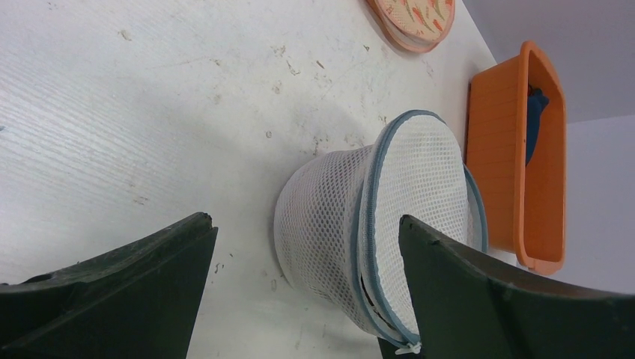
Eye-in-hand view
farther from viewpoint the spot at (419,252) vs the spot at (204,198)	spot at (204,198)
the spot at (356,30) z-depth (millimeters)	402
the spot at (320,222) → the spot at (432,34) length (millimeters)	371
the spot at (506,35) distance from lens (millimeters)	671
closer to viewer the spot at (320,222) vs the spot at (432,34)	spot at (320,222)
true distance the spot at (378,105) to the spot at (356,30) (millimeters)	97
direct distance the spot at (419,252)–the spot at (204,198) (millimeters)	199
camera-to-spot at (378,105) distance (millimeters)	427
